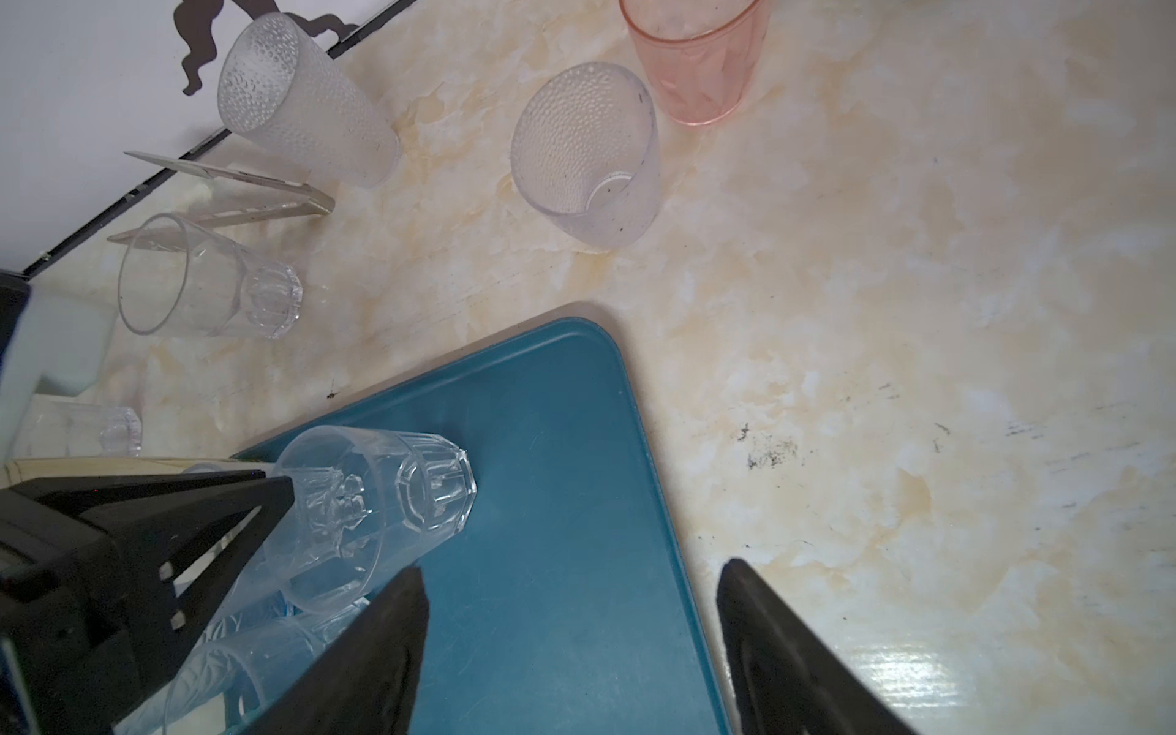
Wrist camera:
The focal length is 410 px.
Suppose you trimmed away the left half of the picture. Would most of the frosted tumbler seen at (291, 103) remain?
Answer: no
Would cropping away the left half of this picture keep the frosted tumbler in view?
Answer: no
